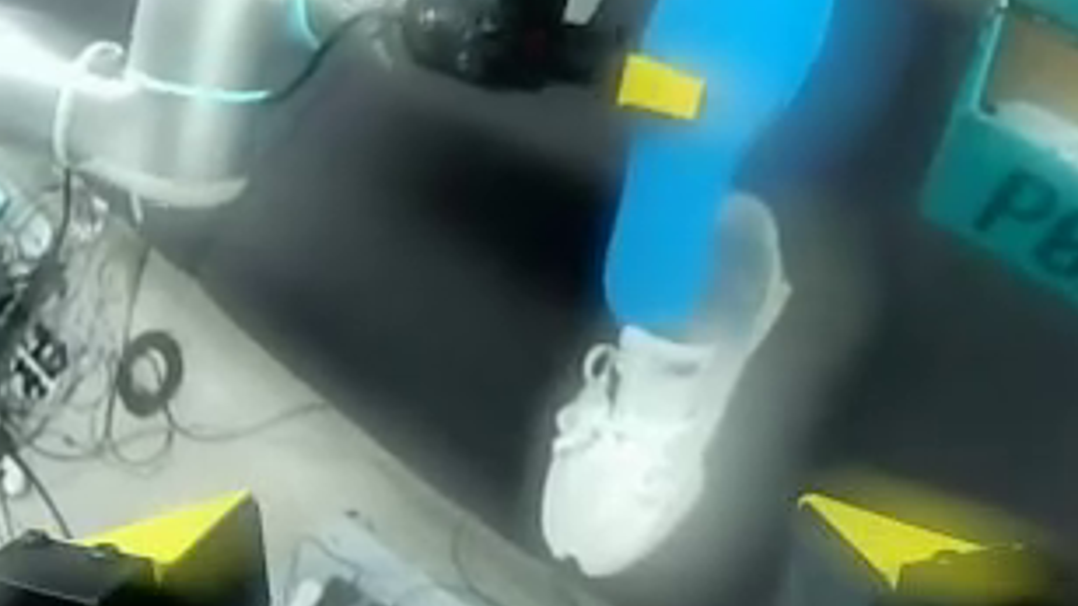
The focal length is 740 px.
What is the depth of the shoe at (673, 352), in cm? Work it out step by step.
True size: about 27.9 cm
Edges: (579, 566), (743, 198)
Size in pixels = sqrt((743 - 579)^2 + (566 - 198)^2) = 403 px
Depth = focal length * true size / size in pixels = 740 * 27.9 / 403 = 51.2 cm
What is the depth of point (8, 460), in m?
1.50
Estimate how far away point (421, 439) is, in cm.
58.7
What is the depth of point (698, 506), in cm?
52.7
